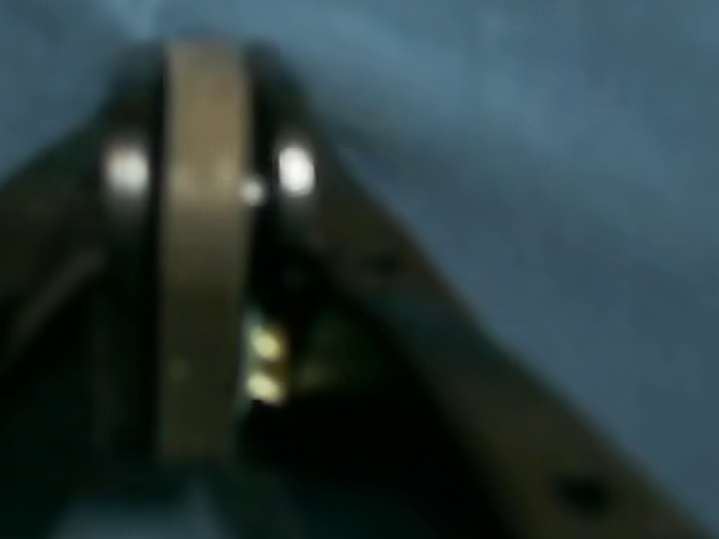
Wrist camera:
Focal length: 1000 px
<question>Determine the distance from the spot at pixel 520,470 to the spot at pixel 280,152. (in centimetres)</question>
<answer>4.1 centimeters</answer>
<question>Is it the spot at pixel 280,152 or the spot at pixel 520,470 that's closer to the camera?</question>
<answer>the spot at pixel 520,470</answer>
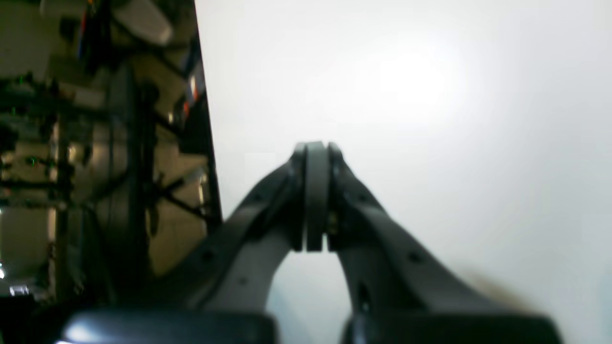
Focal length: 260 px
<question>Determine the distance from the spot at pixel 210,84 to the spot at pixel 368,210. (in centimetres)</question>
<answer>52.3 centimeters</answer>
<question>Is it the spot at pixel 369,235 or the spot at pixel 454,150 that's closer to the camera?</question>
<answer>the spot at pixel 369,235</answer>
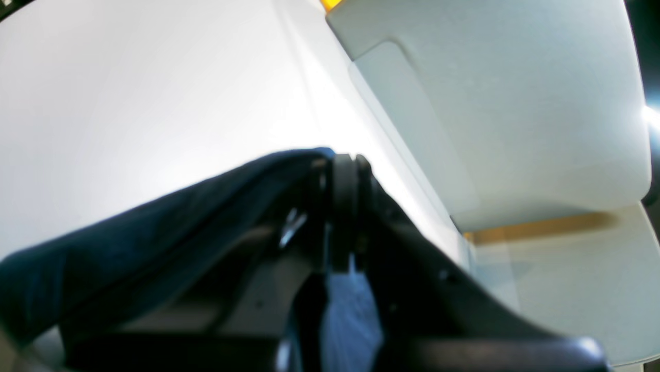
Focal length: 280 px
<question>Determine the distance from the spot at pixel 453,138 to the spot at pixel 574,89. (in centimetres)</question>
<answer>24.2 centimeters</answer>
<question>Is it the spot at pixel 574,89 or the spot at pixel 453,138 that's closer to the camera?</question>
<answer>the spot at pixel 574,89</answer>
